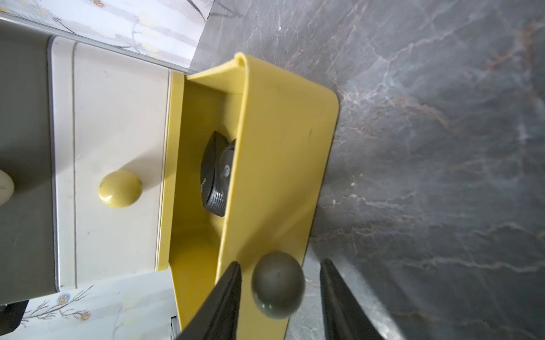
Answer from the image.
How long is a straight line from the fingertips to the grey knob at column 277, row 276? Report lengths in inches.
0.3
